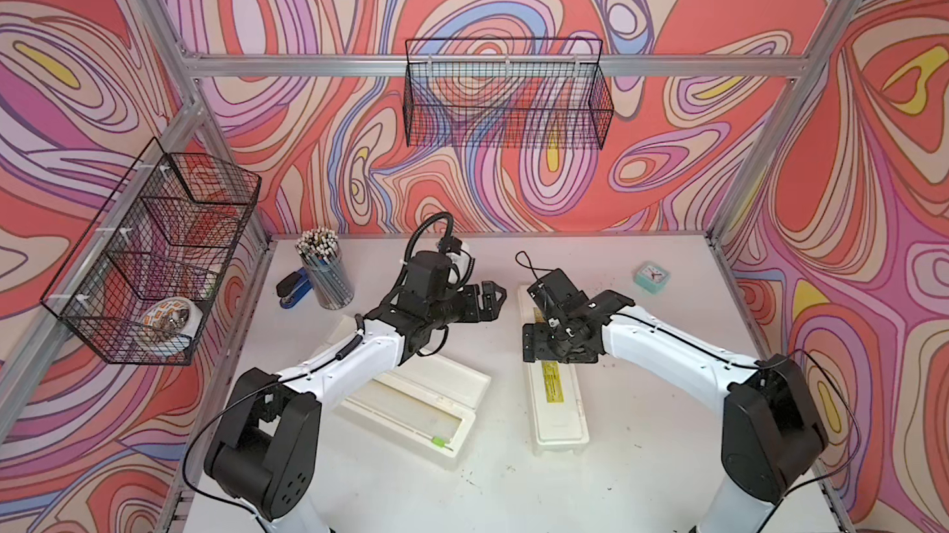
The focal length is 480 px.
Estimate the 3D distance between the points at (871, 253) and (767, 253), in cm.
27.6
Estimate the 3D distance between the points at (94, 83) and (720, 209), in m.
1.314
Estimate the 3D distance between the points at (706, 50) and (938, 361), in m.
0.648
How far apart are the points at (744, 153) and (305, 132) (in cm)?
99.0
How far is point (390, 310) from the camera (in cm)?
67.9
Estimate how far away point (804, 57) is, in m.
0.905
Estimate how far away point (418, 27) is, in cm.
88.4
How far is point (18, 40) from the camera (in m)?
0.594
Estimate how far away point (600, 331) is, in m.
0.620
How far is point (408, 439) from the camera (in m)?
0.818
